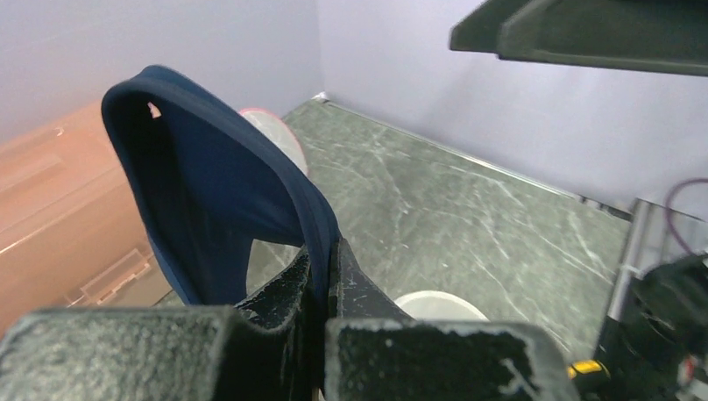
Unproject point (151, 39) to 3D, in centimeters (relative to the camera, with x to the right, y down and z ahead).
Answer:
(-31.1, -24.6, 56.7)

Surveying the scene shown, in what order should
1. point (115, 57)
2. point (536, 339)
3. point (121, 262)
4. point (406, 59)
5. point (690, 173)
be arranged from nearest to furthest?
1. point (536, 339)
2. point (121, 262)
3. point (115, 57)
4. point (690, 173)
5. point (406, 59)

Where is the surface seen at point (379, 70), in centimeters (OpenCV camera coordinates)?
(5.6, -28.2, 82.4)

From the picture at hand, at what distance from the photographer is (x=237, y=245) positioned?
17.1 centimetres

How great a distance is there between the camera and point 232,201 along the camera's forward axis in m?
0.142

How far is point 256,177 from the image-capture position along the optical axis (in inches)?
5.03

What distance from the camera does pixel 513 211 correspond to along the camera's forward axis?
2.137 feet

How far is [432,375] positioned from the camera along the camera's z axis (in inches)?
1.21

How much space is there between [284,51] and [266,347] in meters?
0.838

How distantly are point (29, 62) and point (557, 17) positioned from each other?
588mm

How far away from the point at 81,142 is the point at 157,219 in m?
0.416

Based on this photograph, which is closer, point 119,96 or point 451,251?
point 119,96

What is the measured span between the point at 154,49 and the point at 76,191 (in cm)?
29.0

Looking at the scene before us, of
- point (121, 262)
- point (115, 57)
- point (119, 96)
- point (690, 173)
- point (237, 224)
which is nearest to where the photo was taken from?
point (119, 96)

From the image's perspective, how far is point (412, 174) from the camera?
727mm

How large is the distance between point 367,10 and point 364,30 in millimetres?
41

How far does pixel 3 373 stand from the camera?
0.030m

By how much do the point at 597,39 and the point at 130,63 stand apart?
0.615 m

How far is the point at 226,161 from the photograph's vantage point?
0.420 ft

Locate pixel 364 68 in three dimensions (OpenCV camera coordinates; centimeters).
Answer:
(2.2, -29.6, 84.6)

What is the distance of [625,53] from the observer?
13.4 cm

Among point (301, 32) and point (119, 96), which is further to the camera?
point (301, 32)

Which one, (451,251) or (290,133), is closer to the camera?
(451,251)
